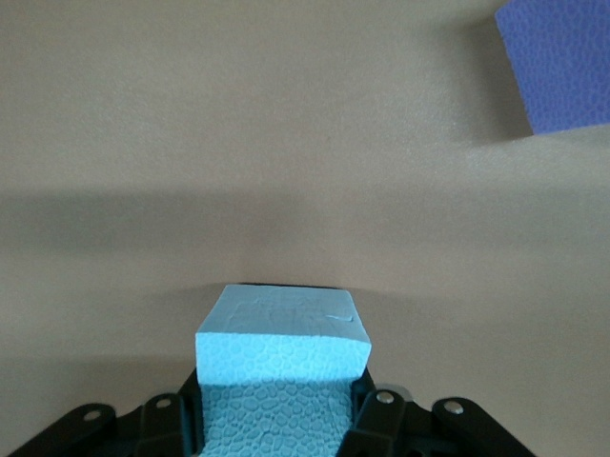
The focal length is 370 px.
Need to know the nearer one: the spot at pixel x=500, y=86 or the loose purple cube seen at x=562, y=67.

The loose purple cube seen at x=562, y=67.

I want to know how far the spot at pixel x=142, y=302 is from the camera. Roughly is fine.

19 cm.

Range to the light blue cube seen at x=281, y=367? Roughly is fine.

13 cm.

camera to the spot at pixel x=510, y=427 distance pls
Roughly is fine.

20 cm.

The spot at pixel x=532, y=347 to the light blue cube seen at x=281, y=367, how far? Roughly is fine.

15 cm.

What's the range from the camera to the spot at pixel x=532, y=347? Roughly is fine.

19 cm.

